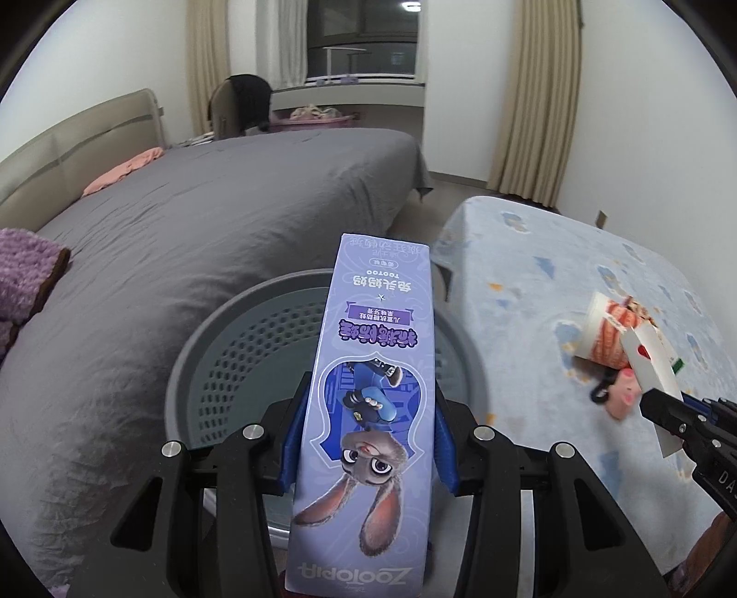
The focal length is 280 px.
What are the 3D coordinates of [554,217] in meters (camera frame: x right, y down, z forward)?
(0.415, -0.203, 0.513)

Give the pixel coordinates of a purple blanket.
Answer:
(23, 276)

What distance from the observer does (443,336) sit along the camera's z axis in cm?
25.1

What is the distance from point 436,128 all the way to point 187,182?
1797 mm

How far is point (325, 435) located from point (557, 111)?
2164 mm

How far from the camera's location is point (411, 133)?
2.22 meters

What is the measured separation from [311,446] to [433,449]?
4.0cm

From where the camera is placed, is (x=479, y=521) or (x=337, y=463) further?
(x=337, y=463)

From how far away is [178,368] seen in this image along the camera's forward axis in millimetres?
206

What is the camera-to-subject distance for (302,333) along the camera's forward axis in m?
0.34

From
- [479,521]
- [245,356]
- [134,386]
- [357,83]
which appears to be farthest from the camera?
[357,83]

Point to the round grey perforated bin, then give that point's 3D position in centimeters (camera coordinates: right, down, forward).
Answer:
[230, 349], at (-15.0, 4.5, 27.7)

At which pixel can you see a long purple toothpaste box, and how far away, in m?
(372, 367), 0.099 m

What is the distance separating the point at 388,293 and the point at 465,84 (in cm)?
213.5

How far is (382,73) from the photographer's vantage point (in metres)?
2.04

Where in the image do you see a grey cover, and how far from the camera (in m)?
[183,238], 0.361 m

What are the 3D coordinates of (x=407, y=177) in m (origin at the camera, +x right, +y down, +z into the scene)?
(0.154, -0.535, 1.060)

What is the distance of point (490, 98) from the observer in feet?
4.70

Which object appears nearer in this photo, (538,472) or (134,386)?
(538,472)

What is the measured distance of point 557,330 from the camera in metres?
0.27

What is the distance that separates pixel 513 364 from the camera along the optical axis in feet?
0.78
